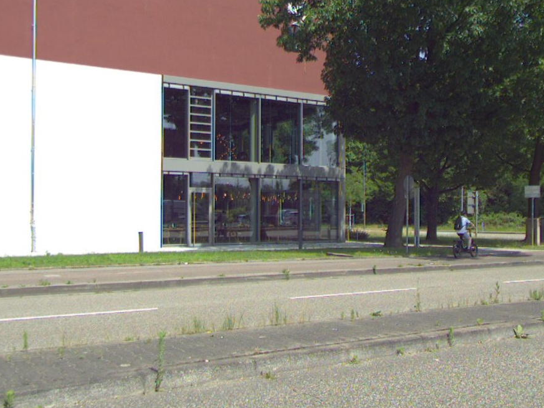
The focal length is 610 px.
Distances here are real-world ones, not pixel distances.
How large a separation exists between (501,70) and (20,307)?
19.3 metres

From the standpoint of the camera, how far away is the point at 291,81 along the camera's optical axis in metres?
30.0

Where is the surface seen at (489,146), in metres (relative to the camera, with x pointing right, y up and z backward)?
(15.58, 3.96, -44.67)

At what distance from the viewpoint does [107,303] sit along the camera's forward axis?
10262 millimetres

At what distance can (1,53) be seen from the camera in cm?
2283

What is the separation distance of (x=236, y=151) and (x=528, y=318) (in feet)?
91.5

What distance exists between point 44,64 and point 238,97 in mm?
11798

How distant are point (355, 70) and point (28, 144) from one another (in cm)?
1265

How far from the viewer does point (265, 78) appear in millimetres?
29282

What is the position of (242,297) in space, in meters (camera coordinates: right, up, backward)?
(-0.53, -1.57, -10.71)

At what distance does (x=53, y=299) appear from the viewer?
10.7 m

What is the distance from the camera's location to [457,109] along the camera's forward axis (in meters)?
24.6

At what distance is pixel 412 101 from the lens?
25102 millimetres

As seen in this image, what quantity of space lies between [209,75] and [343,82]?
713cm

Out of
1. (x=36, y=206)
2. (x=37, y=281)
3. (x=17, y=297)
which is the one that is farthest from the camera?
(x=36, y=206)

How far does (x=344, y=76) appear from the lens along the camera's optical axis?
74.4 feet

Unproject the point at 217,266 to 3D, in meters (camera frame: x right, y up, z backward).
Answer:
(-1.43, -1.55, -15.80)

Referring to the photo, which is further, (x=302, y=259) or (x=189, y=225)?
(x=189, y=225)

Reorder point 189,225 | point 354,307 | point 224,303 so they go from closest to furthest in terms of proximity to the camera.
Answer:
point 354,307, point 224,303, point 189,225

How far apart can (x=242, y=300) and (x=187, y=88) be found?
18.4 m

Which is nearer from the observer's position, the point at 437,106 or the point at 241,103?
the point at 437,106

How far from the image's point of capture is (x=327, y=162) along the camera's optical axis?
31.2m
